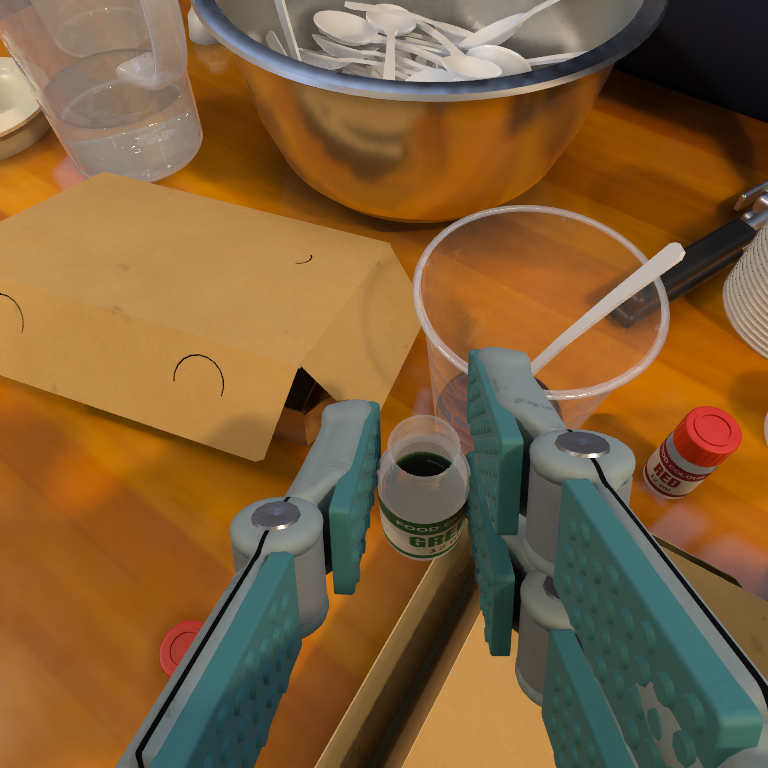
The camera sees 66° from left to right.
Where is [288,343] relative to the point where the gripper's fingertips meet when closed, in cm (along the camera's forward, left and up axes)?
(10.2, 4.6, 3.4)

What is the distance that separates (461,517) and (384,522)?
2.0 centimetres

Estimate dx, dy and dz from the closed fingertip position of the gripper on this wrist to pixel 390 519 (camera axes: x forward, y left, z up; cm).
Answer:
(1.5, 0.7, -1.4)

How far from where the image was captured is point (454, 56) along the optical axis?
0.36 meters

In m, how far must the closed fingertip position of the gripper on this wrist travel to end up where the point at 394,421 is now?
0.17

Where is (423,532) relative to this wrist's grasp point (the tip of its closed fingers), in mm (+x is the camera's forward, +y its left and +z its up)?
(13, -1, -17)

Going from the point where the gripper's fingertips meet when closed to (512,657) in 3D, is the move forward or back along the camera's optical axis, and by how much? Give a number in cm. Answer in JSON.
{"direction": "forward", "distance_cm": 6.9}

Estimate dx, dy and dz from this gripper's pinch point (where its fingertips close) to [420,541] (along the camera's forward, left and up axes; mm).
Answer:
(18, -1, -20)

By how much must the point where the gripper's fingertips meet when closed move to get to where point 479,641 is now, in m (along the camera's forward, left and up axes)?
(0.072, -0.024, -0.068)

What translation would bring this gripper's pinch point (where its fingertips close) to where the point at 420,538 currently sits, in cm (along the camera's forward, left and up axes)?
(1.7, 0.0, -1.9)

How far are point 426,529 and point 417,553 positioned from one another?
19 mm

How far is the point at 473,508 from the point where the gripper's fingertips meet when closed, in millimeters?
16

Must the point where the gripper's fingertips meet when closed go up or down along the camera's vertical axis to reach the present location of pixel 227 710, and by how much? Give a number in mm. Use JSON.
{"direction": "down", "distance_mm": 17}

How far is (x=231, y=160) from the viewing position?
0.42 metres

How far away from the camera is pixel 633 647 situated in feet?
0.20

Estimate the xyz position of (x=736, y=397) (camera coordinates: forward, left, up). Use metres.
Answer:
(0.310, -0.184, -0.007)

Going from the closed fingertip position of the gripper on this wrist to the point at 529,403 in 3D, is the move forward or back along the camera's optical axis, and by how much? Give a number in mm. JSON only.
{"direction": "back", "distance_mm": 25}

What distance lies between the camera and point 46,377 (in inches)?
9.84

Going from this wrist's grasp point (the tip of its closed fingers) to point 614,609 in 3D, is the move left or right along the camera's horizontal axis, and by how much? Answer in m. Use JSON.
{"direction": "right", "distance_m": 0.017}

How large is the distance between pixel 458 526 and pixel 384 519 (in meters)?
0.02
